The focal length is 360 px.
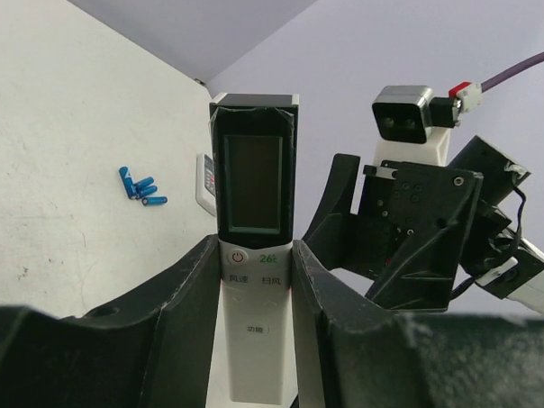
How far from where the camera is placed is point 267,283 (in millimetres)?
138

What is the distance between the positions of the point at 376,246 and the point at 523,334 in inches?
10.25

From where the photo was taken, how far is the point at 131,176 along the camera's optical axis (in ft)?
1.514

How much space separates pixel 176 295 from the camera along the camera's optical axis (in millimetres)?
84

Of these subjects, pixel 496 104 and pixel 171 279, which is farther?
pixel 496 104

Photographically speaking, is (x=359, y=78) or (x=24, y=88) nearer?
(x=24, y=88)

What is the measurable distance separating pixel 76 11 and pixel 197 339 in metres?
0.634

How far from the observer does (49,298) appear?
281mm

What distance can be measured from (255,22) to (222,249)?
0.841 metres

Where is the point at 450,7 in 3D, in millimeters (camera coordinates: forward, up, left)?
(778, 433, -394)

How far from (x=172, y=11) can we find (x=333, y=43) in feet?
1.265

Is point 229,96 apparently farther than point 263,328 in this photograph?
No

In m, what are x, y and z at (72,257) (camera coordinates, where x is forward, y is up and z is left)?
(0.320, -0.049, 0.183)

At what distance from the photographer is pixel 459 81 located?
0.769 meters

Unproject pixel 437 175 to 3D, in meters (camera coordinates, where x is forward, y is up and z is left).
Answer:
(0.249, 0.020, -0.116)

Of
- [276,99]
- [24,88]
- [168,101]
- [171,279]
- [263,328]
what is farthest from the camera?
[168,101]

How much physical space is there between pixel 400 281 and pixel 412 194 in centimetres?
7.3

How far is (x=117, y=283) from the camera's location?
1.147 feet

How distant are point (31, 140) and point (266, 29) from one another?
2.277 feet

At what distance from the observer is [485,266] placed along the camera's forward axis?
0.330m

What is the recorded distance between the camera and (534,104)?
72.8 cm

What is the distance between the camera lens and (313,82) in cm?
87.7

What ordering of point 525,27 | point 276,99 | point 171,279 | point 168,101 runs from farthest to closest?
point 525,27
point 168,101
point 276,99
point 171,279
